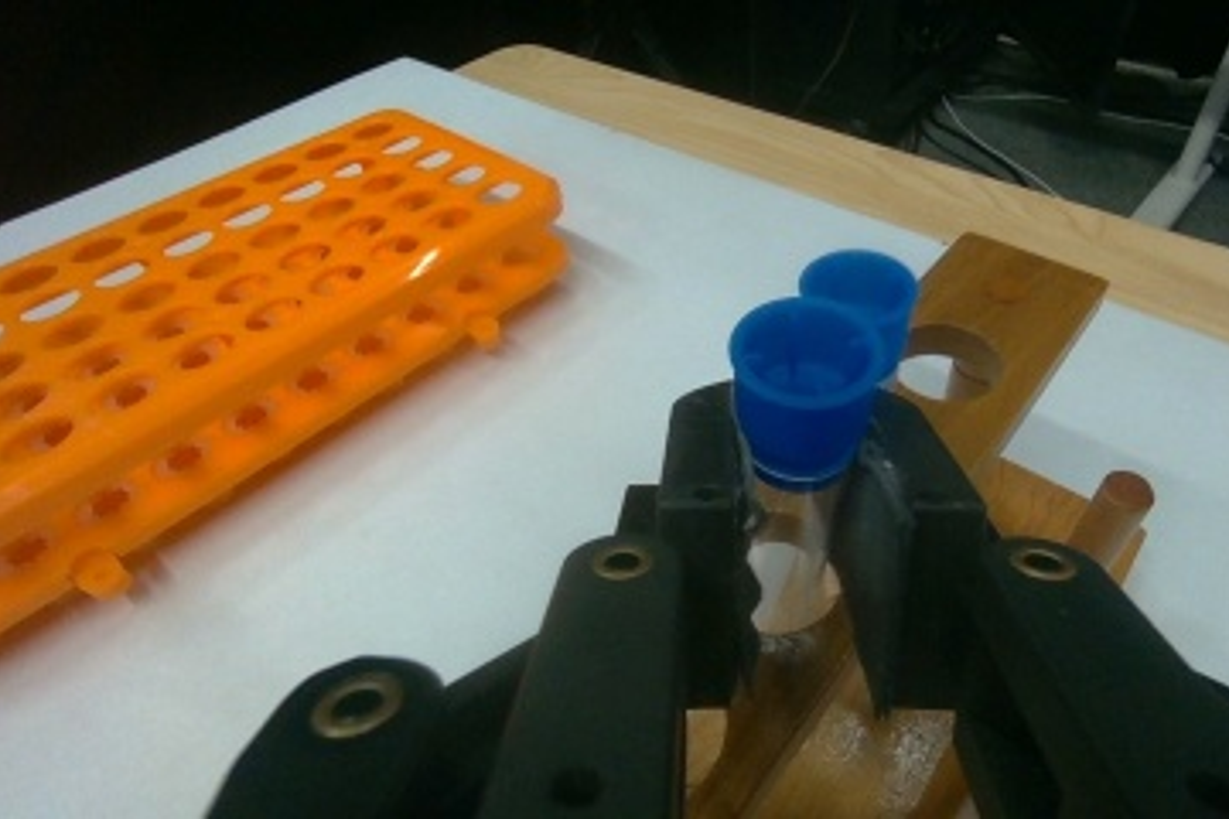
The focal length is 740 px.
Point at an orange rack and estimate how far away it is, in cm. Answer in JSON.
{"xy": [203, 329], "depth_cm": 23.0}
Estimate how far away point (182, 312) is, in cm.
24.0
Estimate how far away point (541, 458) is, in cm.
25.1
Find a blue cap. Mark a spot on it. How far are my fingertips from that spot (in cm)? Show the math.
Where the fingertips would meet: at (774, 451), depth ≈ 11.2 cm
Blue cap: at (803, 349), depth ≈ 7.8 cm
Forward = object depth − fingertip depth = 7.8 − 11.2 = -3.4 cm
Right of the fingertips ≈ 0.0 cm
Down from the fingertips ≈ -1.3 cm
Distance = √(forward² + right² + down²) = √((-3.4)² + 0.0² + (-1.3)²) = 3.6 cm
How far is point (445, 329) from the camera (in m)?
0.270
